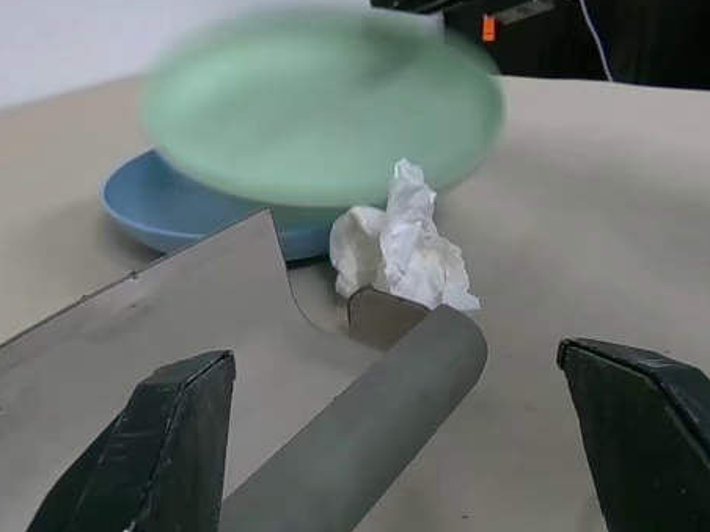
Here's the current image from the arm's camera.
When the surface at (572, 245) and the surface at (32, 366) are compared by distance to the camera, the closer is the surface at (32, 366).
The range from the camera to the surface at (649, 331) is 9.5 in.
Looking through the camera, the surface at (91, 507) is about 2.3 in away.
Between the surface at (641, 309) and the surface at (649, 331), the distance is 0.6 in.
The depth of the surface at (150, 192) is 14.5 in.
For the surface at (680, 427) versus the surface at (641, 309), the deeper object is the surface at (641, 309).
The distance from the surface at (572, 245) to the surface at (150, 192) is 9.4 in.
The distance separating the surface at (91, 507) and the surface at (680, 427) is roughly 2.5 in.
